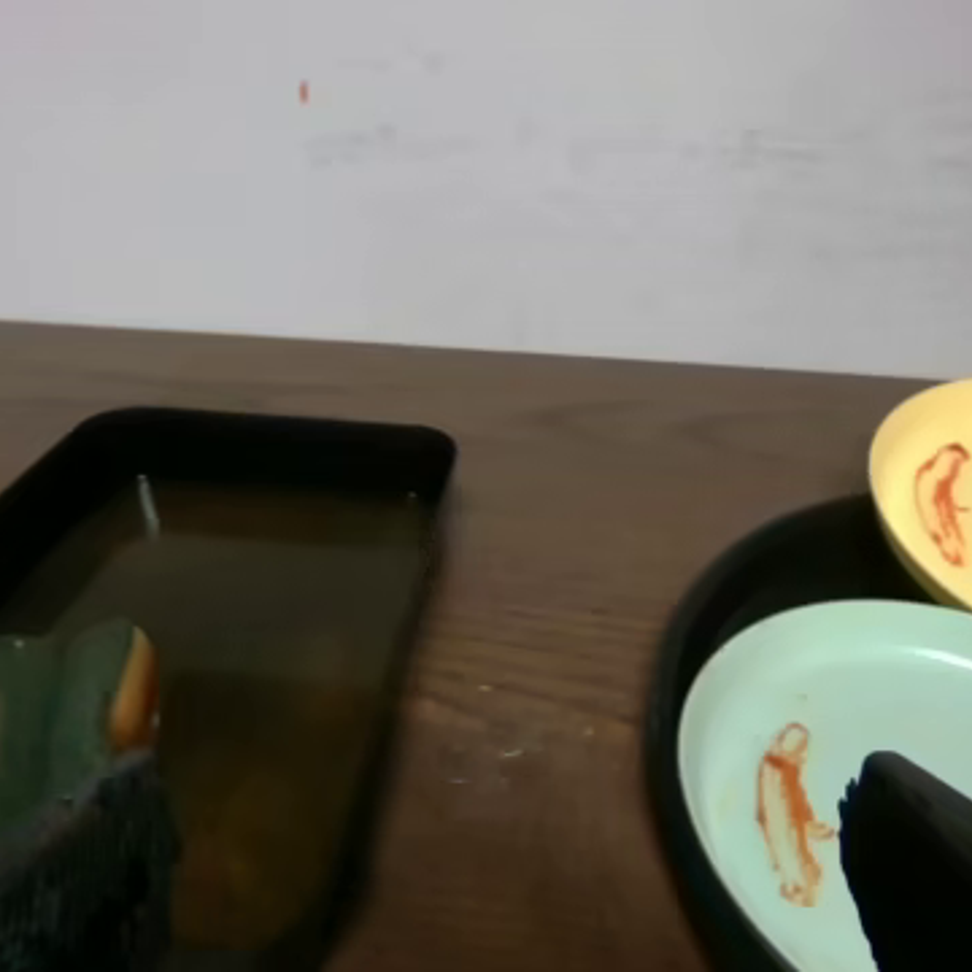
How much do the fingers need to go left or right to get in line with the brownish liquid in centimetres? Left 10.5 cm
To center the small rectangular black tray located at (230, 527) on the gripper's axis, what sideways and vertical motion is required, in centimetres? Left 13.5 cm and down 13.2 cm
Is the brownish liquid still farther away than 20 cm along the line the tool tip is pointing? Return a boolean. True
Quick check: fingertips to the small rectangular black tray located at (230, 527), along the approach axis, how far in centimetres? 30.0 cm
